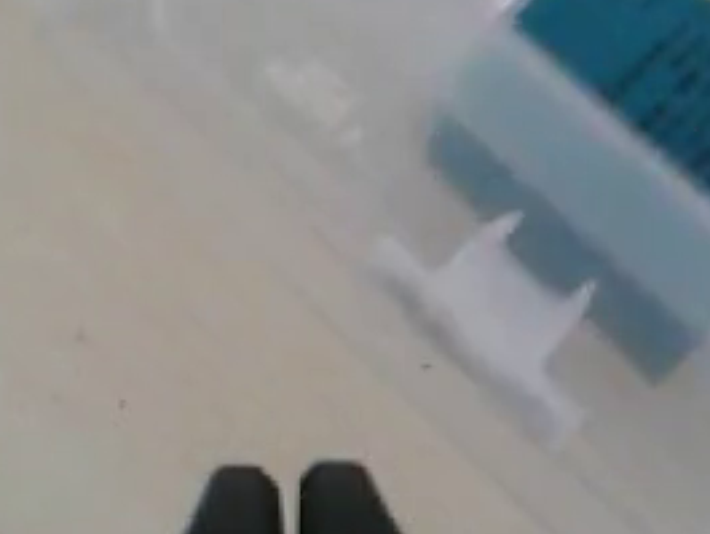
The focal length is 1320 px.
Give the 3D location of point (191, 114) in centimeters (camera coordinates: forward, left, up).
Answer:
(35.9, 4.5, 4.2)

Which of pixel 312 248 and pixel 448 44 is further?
pixel 312 248

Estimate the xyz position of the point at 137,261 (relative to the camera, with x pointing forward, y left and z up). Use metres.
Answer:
(0.335, 0.055, 0.001)

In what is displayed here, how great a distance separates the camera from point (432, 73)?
1.026ft

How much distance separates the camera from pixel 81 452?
310mm

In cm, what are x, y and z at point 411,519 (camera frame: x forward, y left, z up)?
(31.5, -1.3, -5.9)

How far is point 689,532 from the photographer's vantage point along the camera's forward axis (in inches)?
12.76

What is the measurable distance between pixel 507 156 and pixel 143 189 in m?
0.097

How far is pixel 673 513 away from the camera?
32.6 centimetres

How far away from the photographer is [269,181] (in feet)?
1.157

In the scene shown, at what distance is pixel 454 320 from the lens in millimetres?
341

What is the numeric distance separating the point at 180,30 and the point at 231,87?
2.3 centimetres

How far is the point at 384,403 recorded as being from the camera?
0.327 m

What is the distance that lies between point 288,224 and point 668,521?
12.0 cm

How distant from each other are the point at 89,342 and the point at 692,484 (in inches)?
5.96

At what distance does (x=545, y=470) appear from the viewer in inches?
12.82

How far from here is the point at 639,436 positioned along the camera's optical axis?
0.333 m

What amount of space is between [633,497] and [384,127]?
11.1cm

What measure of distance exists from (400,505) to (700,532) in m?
0.073
